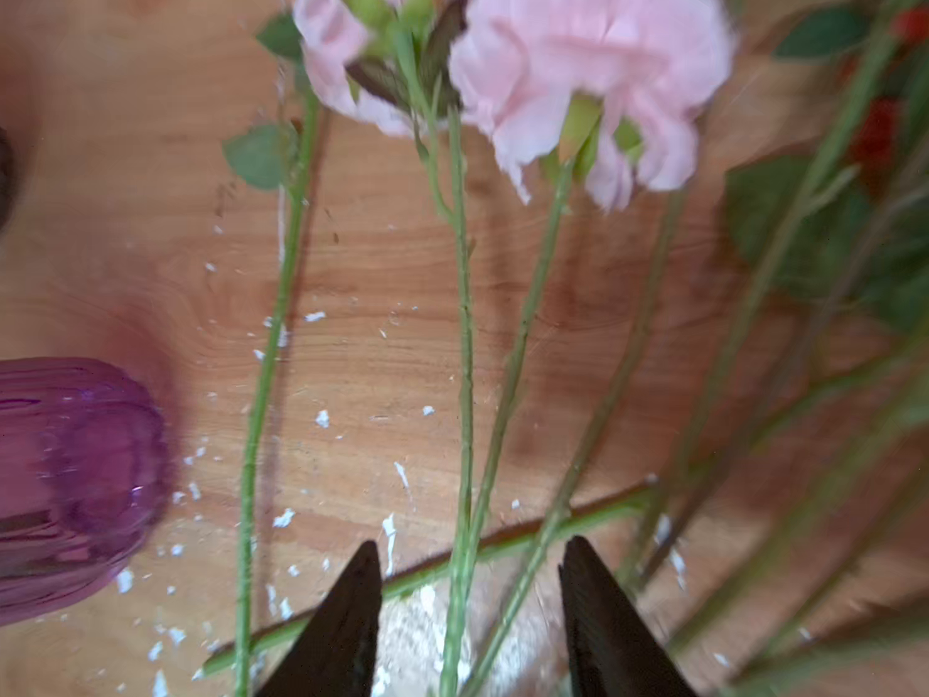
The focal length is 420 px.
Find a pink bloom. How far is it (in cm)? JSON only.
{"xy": [599, 26], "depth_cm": 9.6}
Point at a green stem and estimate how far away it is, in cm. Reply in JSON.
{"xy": [641, 332], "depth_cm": 14.8}
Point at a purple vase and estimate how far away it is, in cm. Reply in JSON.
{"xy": [26, 447], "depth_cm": 16.4}
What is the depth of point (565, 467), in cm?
15.1
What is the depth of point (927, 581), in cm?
11.7
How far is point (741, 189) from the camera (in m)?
0.139
